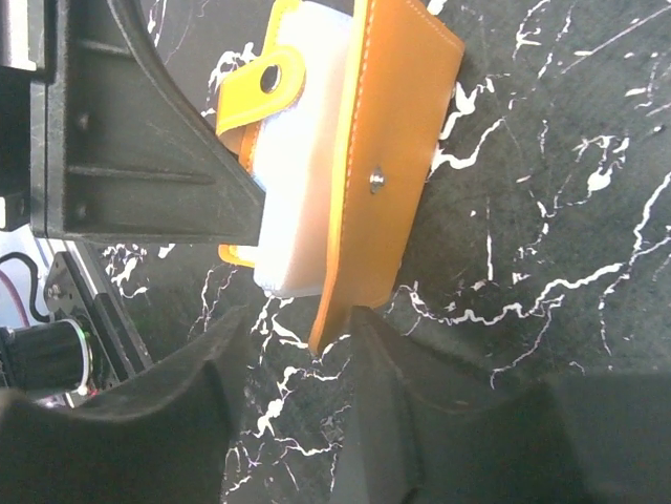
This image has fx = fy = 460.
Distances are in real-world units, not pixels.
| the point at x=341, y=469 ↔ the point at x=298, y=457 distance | 3 centimetres. |
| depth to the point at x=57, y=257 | 42 centimetres. |
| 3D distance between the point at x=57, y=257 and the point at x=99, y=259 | 8 centimetres. |
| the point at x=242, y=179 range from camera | 16 centimetres. |
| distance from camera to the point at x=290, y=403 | 25 centimetres. |
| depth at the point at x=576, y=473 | 3 centimetres. |
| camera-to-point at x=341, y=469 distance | 23 centimetres. |
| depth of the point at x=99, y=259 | 38 centimetres. |
